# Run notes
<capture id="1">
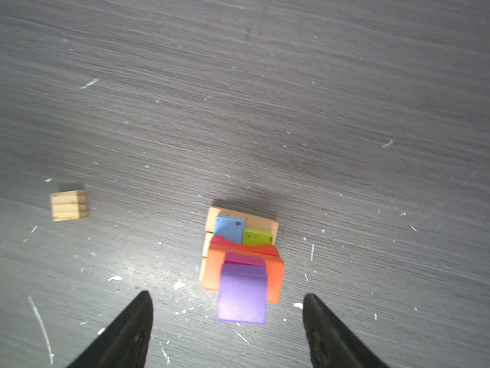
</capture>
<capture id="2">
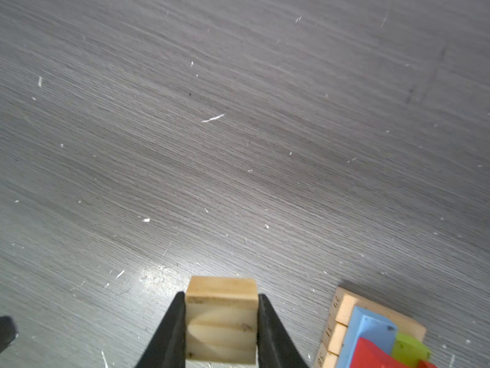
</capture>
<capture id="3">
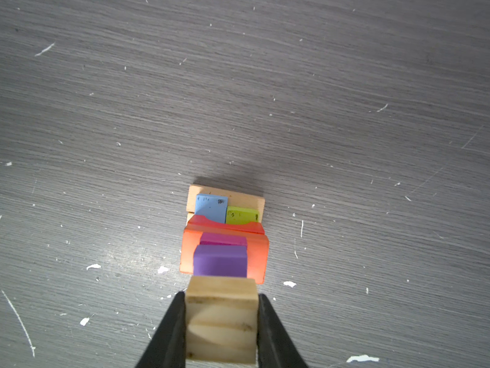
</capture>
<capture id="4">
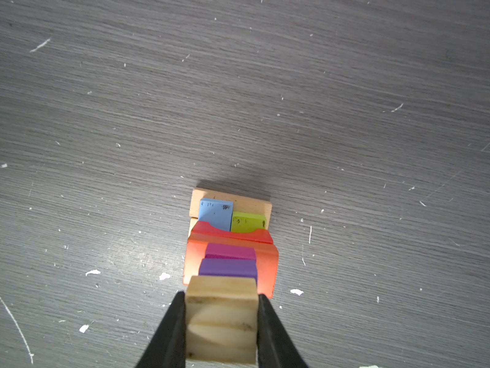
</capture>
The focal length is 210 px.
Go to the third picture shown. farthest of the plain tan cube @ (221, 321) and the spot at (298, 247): the spot at (298, 247)
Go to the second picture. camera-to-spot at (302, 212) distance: 20.6 centimetres
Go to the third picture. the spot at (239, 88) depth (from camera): 20.6 centimetres
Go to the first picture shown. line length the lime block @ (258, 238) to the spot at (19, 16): 36.6 centimetres
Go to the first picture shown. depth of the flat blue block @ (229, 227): 20.2 centimetres
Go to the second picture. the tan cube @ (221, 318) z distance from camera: 8.3 centimetres
